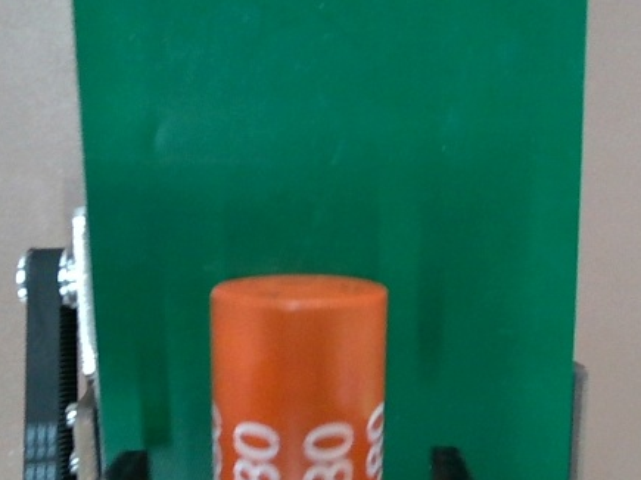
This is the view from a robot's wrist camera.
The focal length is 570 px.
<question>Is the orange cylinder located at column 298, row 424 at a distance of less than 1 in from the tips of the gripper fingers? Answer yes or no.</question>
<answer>no</answer>
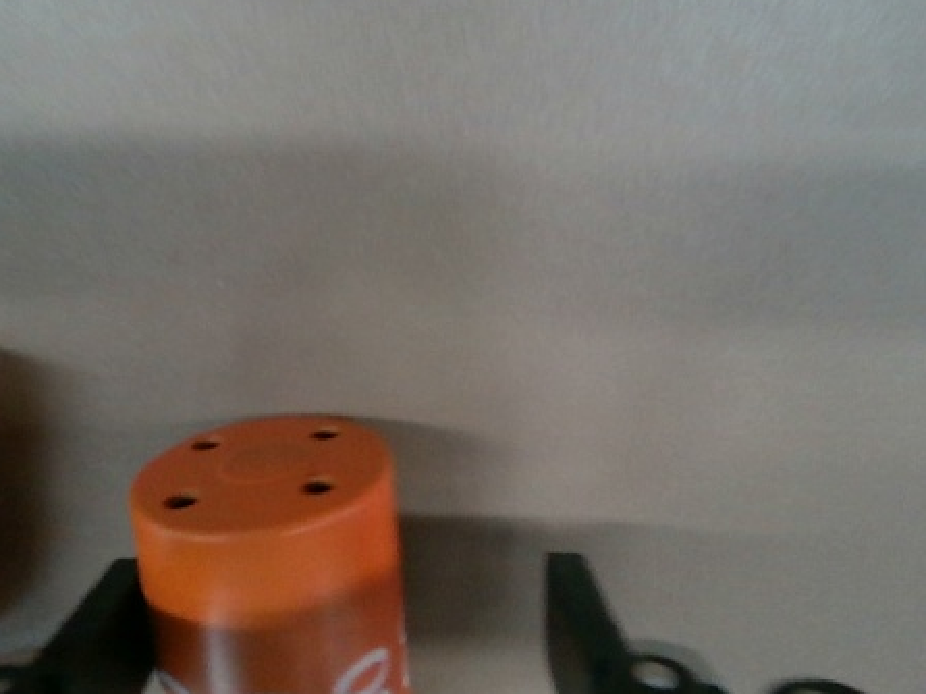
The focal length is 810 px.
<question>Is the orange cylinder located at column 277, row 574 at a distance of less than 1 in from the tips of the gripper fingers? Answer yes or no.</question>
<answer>no</answer>
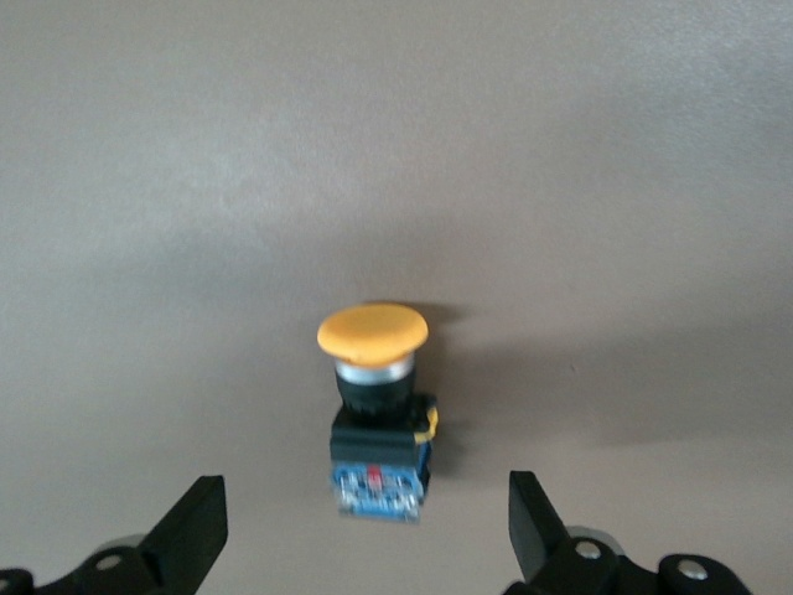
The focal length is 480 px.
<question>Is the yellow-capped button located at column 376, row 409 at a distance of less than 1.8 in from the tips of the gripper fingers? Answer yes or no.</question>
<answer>yes</answer>
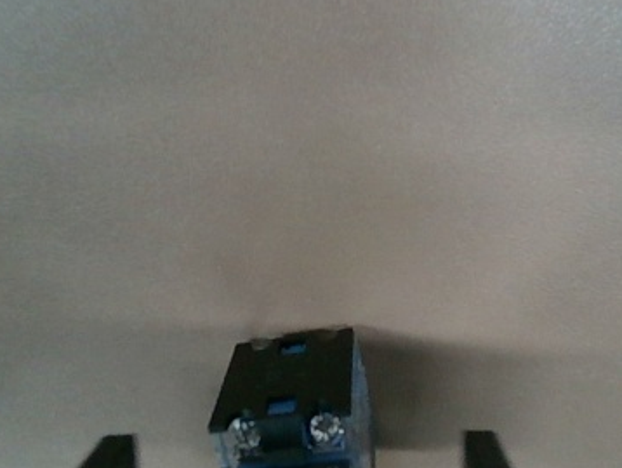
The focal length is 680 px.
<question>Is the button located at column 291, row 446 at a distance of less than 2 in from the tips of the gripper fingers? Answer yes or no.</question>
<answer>yes</answer>
